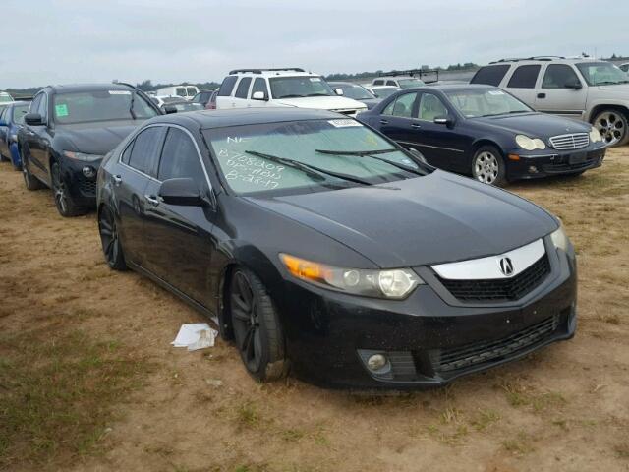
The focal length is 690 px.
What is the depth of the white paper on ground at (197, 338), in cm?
457.0
